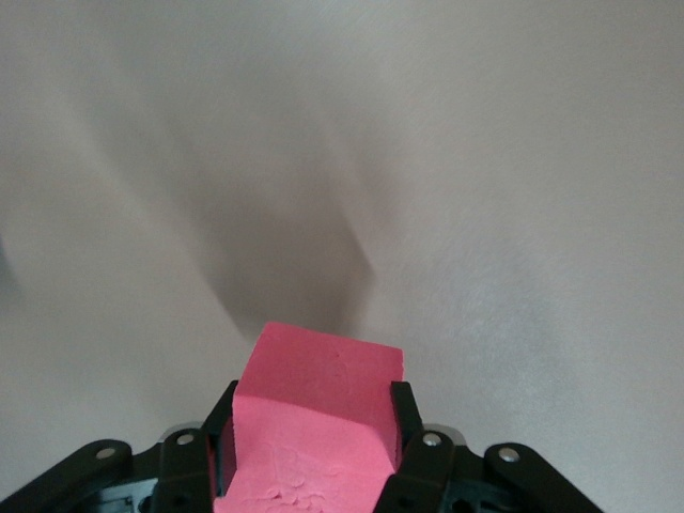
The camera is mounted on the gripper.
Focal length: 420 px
[request] Tell me the distance from the viewpoint to point 39,157. Roughly is fine.
[reply] 8 inches
[request] Is a red block visible?
[reply] yes
[request] Please tell me whether point 28,344 or point 314,453 is farther from the camera.
[reply] point 28,344
